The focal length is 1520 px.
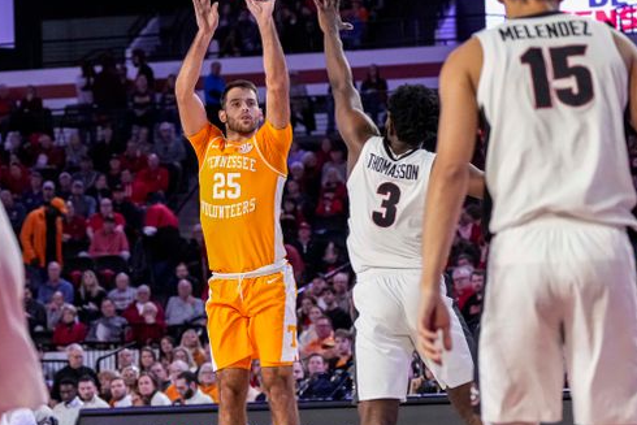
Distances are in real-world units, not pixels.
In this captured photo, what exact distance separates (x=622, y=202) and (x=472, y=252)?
41.6 ft

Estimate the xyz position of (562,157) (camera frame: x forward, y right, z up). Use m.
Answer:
(4.54, 0.73, 0.16)

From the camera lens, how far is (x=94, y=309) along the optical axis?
19.9 metres

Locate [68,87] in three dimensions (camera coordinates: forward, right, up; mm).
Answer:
(28611, -4685, 2335)

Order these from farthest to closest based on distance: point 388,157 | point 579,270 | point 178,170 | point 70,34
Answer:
1. point 70,34
2. point 178,170
3. point 388,157
4. point 579,270

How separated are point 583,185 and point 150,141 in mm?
21514

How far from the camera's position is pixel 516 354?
4.49m

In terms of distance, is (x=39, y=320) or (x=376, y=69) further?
(x=376, y=69)

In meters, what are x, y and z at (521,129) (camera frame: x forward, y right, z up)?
(4.58, 0.61, 0.25)

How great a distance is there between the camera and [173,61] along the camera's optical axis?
2790cm

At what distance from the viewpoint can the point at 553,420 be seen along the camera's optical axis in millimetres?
4554

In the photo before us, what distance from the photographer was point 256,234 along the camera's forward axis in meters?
8.86

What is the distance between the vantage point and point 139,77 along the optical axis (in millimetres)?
26438

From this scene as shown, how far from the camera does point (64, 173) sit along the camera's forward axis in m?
24.3

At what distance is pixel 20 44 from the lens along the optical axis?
3420 cm

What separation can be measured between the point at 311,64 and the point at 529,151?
22.5 meters

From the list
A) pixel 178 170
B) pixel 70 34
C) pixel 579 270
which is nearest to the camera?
pixel 579 270

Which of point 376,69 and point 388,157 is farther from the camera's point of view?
point 376,69

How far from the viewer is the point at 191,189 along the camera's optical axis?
84.0 feet

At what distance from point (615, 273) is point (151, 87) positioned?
22.7 metres

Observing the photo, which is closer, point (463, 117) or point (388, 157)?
point (463, 117)

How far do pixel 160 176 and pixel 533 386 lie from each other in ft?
65.5

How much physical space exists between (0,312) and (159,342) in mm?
14392
